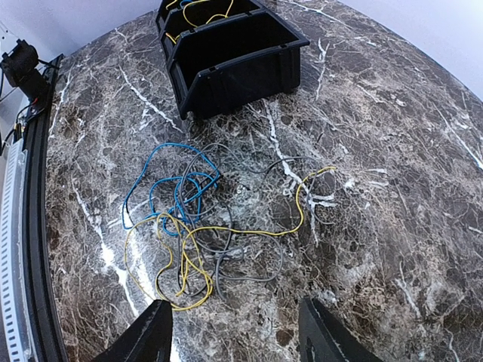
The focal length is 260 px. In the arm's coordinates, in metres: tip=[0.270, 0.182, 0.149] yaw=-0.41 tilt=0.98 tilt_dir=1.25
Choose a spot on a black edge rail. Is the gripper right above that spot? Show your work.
Black edge rail: pixel (41, 302)
Where the gripper would land: (257, 315)
Offset right in the picture ≈ -0.275 m
Offset up in the picture ≈ -0.013 m (measured in the arm's xy plane; from this camera angle, the point appears above the landing spot)
Picture right, in the arm's axes = (cos(yaw), sin(yaw)) = (cos(-0.41), sin(-0.41)) = (0.917, -0.399)
Picture up, in the arm's axes = (-sin(yaw), cos(yaw)) = (0.399, 0.917)
Move = offset right · picture right + offset up · picture up = -0.275 · (0.917, -0.399) + (-0.013) · (0.399, 0.917) = (-0.257, 0.098) m
Goal = tip + move = (0.270, 0.182) + (-0.257, 0.098) = (0.013, 0.280) m
Length of the move = √((-0.257)² + 0.098²) = 0.275 m
Lined up (within 0.02 m)? 0.275 ≥ 0.02, so no
